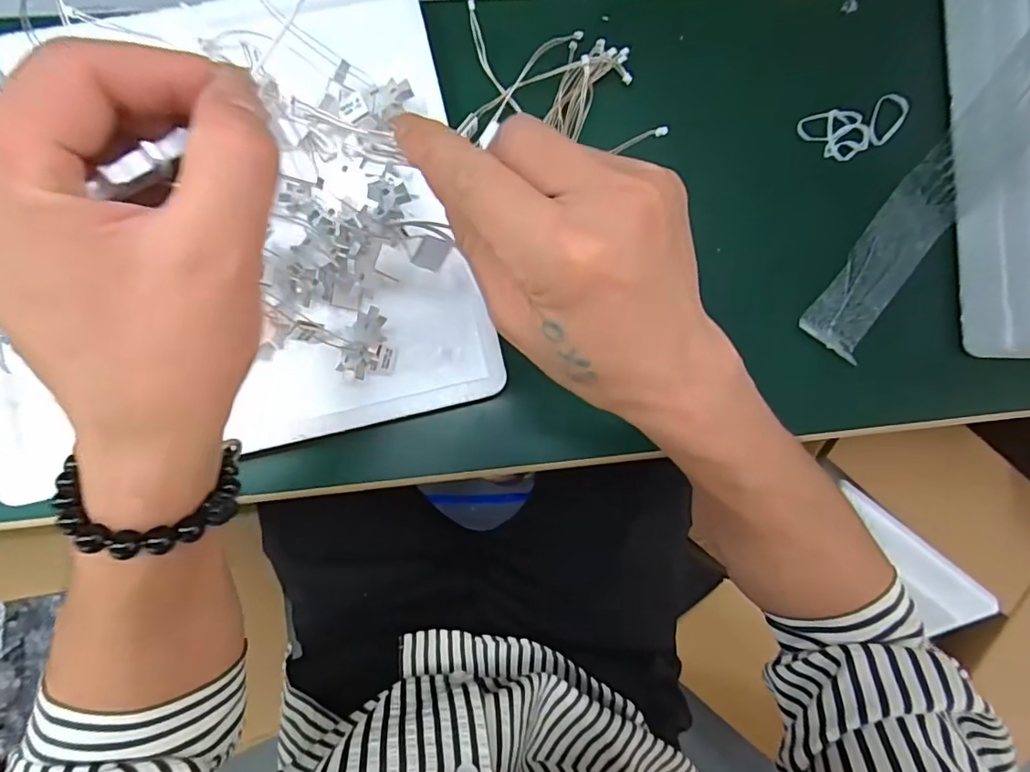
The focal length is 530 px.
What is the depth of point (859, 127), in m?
0.34
